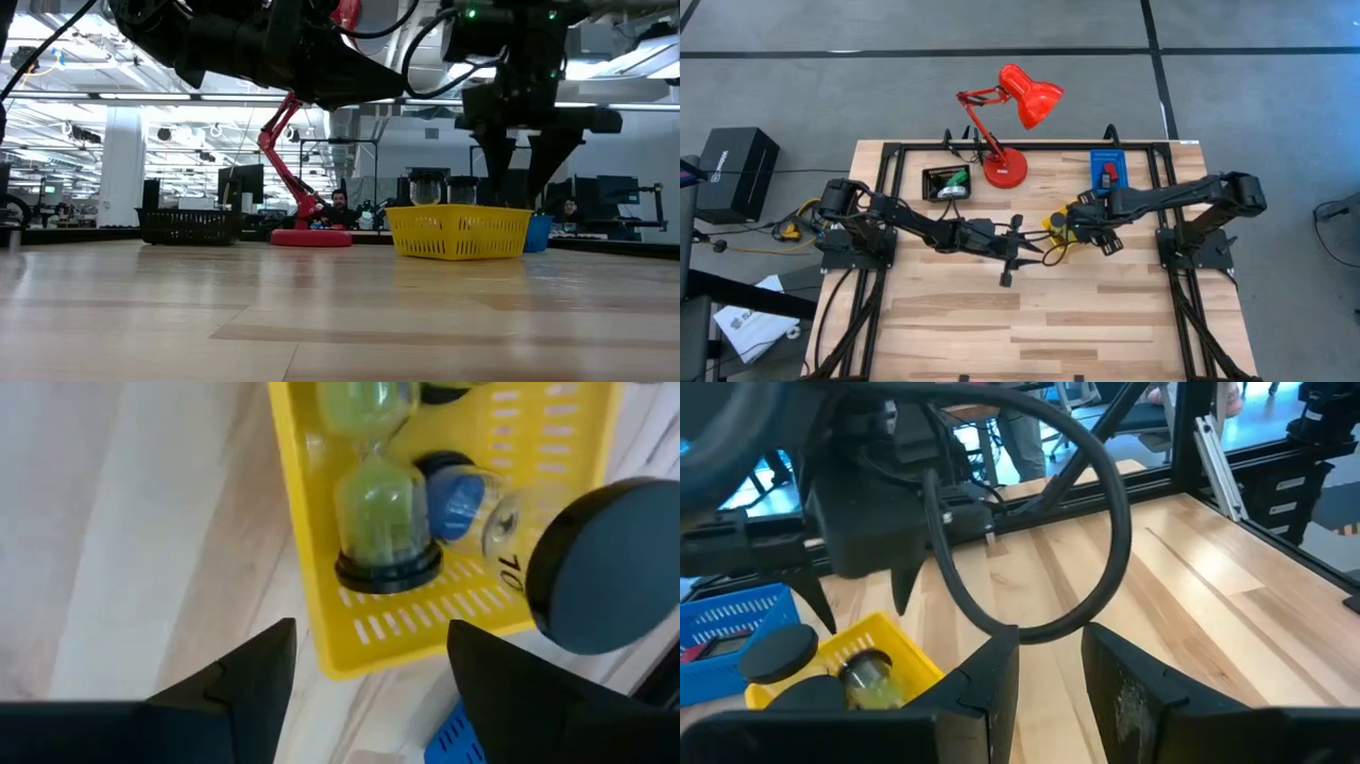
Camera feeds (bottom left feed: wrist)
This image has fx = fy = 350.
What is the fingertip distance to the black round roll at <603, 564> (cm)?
~6.3 cm
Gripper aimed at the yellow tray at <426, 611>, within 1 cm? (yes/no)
no
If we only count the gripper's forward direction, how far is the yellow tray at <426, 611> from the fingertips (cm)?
~4.1 cm
